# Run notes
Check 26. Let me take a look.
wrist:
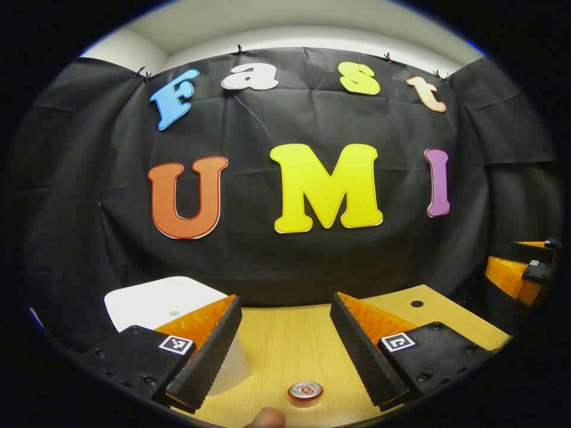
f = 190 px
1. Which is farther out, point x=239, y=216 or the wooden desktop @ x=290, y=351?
point x=239, y=216
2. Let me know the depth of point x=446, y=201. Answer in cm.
54.4 cm
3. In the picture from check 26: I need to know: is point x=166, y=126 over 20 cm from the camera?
yes
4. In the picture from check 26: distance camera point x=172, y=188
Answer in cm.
54.4 cm
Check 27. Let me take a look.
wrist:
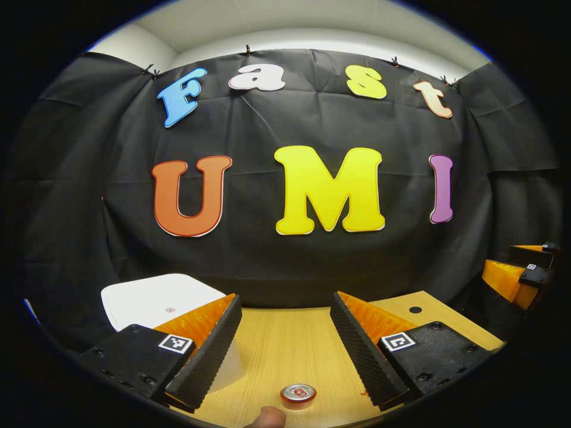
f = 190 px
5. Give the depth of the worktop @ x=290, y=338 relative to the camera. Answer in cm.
44.2 cm
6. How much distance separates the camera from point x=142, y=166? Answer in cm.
55.0 cm
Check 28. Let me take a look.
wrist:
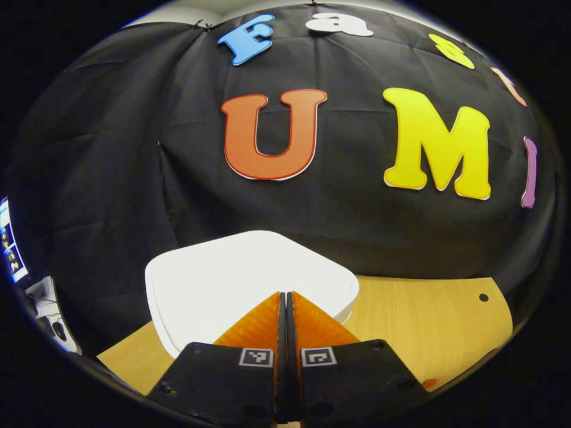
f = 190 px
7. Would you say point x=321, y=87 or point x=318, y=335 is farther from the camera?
point x=321, y=87
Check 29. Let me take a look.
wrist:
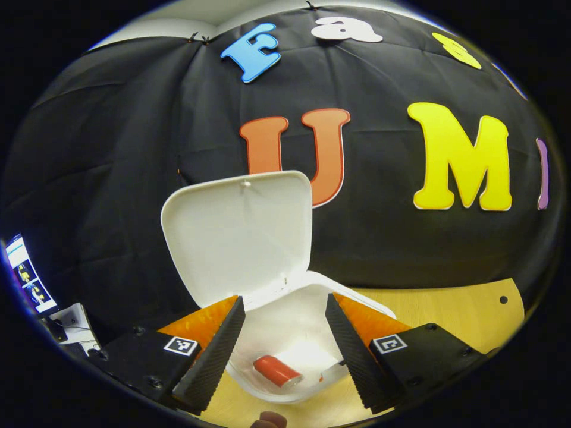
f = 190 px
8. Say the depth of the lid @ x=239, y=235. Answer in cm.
20.6 cm
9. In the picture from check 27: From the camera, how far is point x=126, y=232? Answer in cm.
53.1 cm
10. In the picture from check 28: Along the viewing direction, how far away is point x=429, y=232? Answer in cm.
38.6 cm
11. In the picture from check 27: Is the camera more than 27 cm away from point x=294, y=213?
yes
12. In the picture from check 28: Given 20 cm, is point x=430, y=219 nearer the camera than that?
no
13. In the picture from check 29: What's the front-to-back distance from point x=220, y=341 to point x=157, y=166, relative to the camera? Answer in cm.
44.3 cm
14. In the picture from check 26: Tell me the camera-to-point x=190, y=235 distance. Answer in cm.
53.9 cm
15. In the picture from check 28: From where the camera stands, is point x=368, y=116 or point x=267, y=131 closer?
point x=368, y=116
